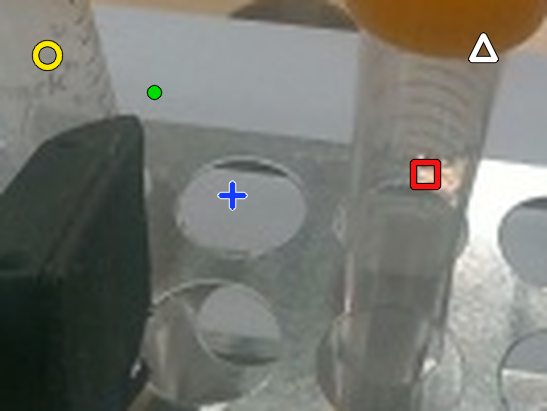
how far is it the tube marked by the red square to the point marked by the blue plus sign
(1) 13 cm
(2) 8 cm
(1)
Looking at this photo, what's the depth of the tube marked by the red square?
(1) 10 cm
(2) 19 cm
(1)
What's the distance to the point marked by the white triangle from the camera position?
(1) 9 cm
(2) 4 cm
(1)
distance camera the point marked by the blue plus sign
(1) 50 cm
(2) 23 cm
(2)
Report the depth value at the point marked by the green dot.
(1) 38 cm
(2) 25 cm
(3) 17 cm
(2)
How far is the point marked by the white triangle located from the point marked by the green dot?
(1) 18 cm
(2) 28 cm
(1)
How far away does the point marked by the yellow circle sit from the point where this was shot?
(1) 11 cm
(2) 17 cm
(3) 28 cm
(1)
